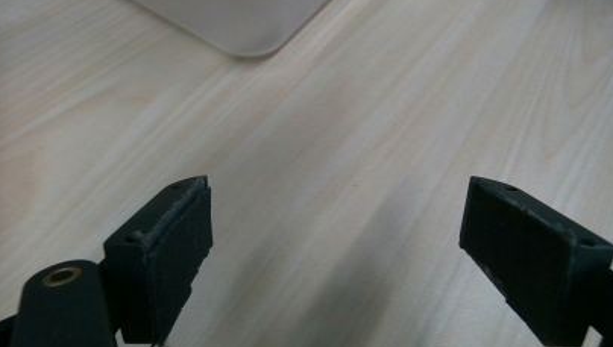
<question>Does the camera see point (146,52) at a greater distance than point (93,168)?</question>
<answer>yes</answer>
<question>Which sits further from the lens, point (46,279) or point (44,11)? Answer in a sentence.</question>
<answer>That's point (44,11).</answer>
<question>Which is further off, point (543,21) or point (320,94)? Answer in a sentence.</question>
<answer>Point (543,21) lies farther out.</answer>
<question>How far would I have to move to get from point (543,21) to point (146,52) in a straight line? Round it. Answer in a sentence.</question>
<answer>The distance is about 23 centimeters.</answer>
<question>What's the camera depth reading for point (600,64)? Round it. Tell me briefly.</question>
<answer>Approximately 19 centimeters.</answer>
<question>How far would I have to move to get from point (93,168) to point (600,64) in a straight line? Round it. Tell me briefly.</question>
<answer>Around 27 centimeters, point to point.</answer>
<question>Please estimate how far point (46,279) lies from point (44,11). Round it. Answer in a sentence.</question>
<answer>My estimate is 18 centimeters.</answer>
